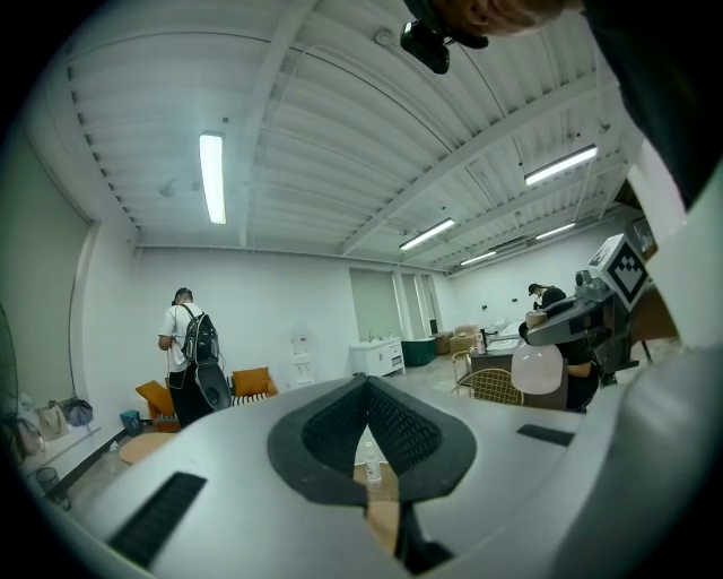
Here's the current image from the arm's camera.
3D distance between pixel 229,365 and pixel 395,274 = 4.23 m.
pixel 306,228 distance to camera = 2.77 m.
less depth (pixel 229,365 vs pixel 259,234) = Pixel 229,365.
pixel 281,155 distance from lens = 1.34 m.
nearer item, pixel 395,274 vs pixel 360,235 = Pixel 360,235.
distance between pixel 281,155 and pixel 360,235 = 1.84 m.
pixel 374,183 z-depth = 1.98 m.
